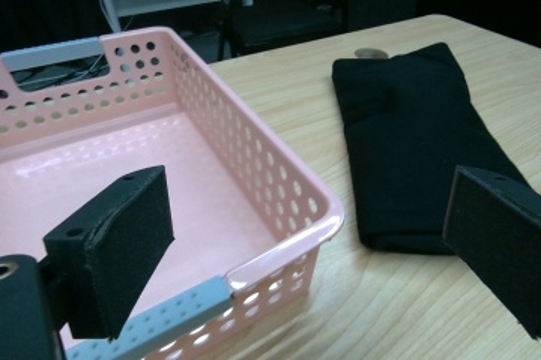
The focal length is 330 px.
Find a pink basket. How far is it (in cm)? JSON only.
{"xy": [56, 138], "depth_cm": 32.3}
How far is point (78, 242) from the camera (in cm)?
6.1
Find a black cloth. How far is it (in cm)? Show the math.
Position in the image: (417, 131)
Edges: (351, 163), (493, 139)
Span in pixels = sqrt((493 - 351)^2 + (163 - 139)^2) = 144 px
Actual span: about 11.8 cm
Distance = focal length * actual span / span in pixels = 330 * 11.8 / 144 = 27.0 cm
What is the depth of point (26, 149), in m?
0.311
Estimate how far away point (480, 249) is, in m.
0.085
